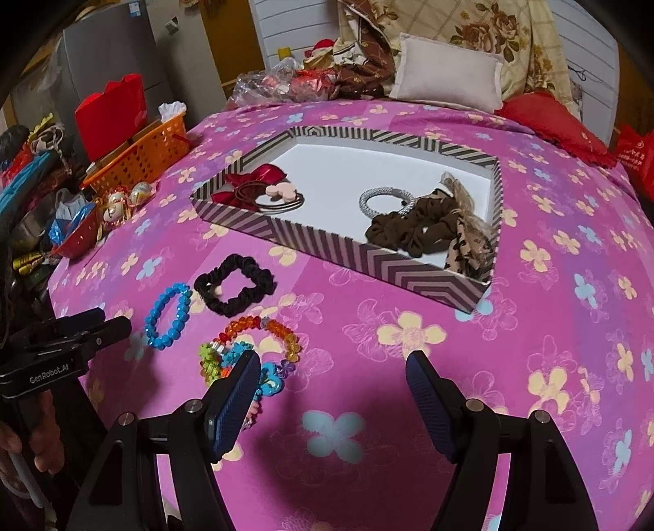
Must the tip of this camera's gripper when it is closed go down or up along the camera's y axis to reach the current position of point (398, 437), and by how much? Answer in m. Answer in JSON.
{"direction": "down", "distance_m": 0.050}

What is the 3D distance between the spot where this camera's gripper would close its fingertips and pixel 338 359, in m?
0.035

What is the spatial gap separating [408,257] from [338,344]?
2.90 inches

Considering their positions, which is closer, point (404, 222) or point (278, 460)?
point (278, 460)

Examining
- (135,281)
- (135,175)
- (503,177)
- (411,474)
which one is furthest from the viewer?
(135,175)

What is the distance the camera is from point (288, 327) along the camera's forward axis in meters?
0.181

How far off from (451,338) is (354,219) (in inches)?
5.68

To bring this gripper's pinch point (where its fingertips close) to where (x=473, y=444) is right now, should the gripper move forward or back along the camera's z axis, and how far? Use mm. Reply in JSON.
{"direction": "back", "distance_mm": 77}

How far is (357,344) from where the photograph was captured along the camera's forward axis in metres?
0.166

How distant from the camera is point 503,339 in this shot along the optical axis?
148mm

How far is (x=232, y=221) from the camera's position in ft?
0.805

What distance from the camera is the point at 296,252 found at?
226 millimetres

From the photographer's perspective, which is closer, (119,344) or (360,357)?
(360,357)

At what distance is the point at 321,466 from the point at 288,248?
0.182 m

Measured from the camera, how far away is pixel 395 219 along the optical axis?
0.645 feet

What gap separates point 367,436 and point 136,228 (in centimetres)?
45.4

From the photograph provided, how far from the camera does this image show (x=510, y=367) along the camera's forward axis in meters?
0.135

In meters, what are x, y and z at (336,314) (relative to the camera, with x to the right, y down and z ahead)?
(0.005, 0.017, 0.183)

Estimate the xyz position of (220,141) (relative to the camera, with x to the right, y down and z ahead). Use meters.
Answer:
(-0.275, -0.379, 0.516)

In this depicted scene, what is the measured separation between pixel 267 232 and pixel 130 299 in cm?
18.8

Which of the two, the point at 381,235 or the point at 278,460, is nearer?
the point at 278,460

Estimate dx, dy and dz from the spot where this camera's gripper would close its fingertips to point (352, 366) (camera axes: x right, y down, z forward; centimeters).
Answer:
(1.4, 1.3, 2.9)

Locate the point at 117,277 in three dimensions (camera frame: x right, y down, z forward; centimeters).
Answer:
(-29.6, -1.8, 26.1)

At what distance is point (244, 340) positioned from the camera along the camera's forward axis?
0.180m

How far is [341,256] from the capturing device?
19.5cm

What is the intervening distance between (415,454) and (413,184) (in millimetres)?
269

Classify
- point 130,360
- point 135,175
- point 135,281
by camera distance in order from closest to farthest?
point 130,360 < point 135,281 < point 135,175
